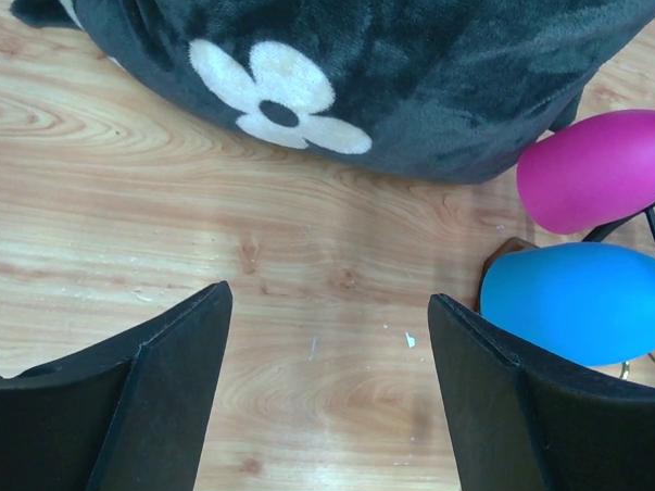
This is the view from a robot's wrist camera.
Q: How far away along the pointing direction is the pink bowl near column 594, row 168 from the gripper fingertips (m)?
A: 0.147 m.
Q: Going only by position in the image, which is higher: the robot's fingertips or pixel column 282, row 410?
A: The robot's fingertips are higher in the image.
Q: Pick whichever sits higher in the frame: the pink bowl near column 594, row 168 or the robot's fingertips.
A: The pink bowl near column 594, row 168 is higher in the frame.
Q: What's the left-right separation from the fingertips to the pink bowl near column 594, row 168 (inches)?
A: It's 7.0 in to the right.
